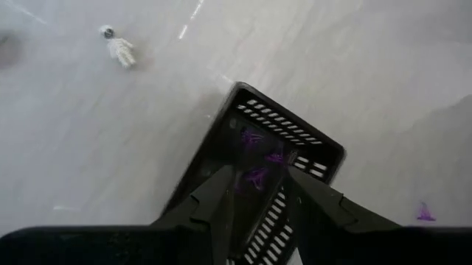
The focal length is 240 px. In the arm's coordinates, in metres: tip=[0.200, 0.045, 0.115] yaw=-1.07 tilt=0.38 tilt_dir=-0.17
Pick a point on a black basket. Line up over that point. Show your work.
Black basket: at (295, 121)
Going straight down, the gripper lands at: (218, 148)
Gap right in the image ≈ 0.053 m
Gap up in the image ≈ 0.026 m
Image right, in the arm's axes = (cos(yaw), sin(yaw)) = (cos(-1.07), sin(-1.07)) = (0.480, -0.877)
Image up, in the arm's axes = (-sin(yaw), cos(yaw)) = (0.877, 0.480)
Move = gap right × image right + gap up × image up = 0.053 × (0.480, -0.877) + 0.026 × (0.877, 0.480) = (0.048, -0.034) m
Target = tip + move = (0.200, 0.045) + (0.048, -0.034) = (0.248, 0.011) m
Distance to move = √(0.048² + (-0.034)²) = 0.059 m
Already lined up (within 0.02 m)? 0.059 ≥ 0.02, so no
